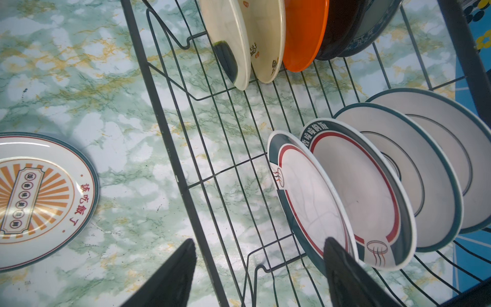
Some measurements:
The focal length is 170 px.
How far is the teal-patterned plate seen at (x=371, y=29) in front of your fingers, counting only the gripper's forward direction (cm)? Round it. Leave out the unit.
21

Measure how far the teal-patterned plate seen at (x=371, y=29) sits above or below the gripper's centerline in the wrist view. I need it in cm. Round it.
12 up

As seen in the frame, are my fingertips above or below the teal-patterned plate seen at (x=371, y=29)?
below

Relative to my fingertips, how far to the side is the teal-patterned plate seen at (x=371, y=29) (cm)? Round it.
15 right

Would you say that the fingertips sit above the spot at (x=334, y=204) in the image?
no

